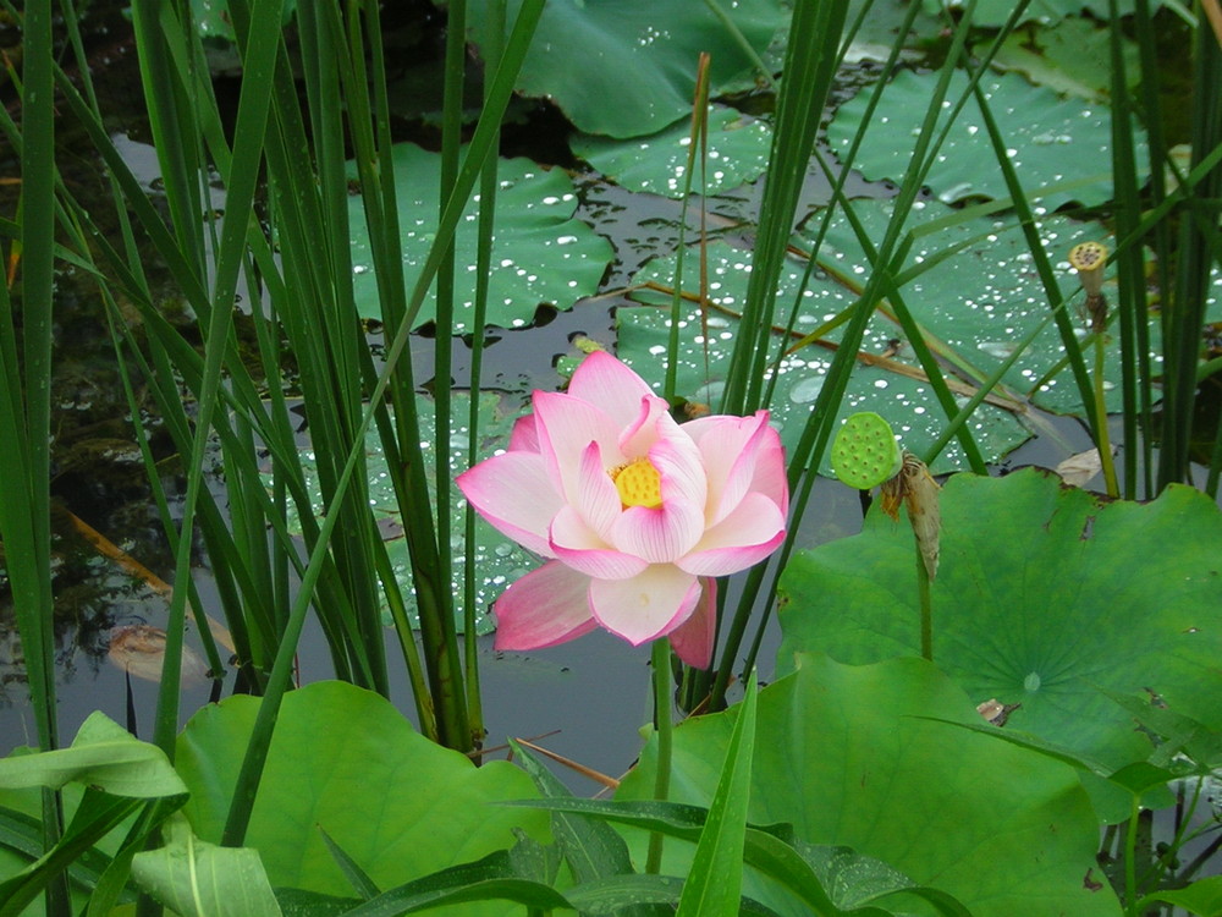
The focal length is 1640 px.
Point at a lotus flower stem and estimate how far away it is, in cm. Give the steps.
Position in the image: (1096, 311)
Opposite edges: (1086, 242), (1111, 494)
Span in pixels = sqrt((1111 - 1086)**2 + (494 - 242)**2) = 253 px
Actual span ~ 20.2 cm
Distance = focal length * actual span / span in pixels = 1640 * 20.2 / 253 = 130.9 cm
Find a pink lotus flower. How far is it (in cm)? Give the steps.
Position in the image: (627, 511)
Opposite edges: (500, 531), (786, 482)
Span in pixels = sqrt((786 - 500)**2 + (531 - 482)**2) = 290 px
Actual span ~ 17.7 cm
Distance = focal length * actual span / span in pixels = 1640 * 17.7 / 290 = 100.1 cm
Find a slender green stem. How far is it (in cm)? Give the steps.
Position in the image: (662, 742)
Opposite edges: (655, 874), (665, 640)
Span in pixels = sqrt((665 - 655)**2 + (874 - 640)**2) = 234 px
Actual span ~ 13.9 cm
Distance = focal length * actual span / span in pixels = 1640 * 13.9 / 234 = 97.4 cm
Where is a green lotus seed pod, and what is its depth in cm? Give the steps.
Position in the image: (865, 451)
Opposite edges: (865, 411), (865, 489)
Span in pixels = 489 - 411 = 78 px
Actual span ~ 5.2 cm
Distance = focal length * actual span / span in pixels = 1640 * 5.2 / 78 = 109.3 cm
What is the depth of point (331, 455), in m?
1.254
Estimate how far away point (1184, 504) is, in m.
1.320
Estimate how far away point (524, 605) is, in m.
1.021
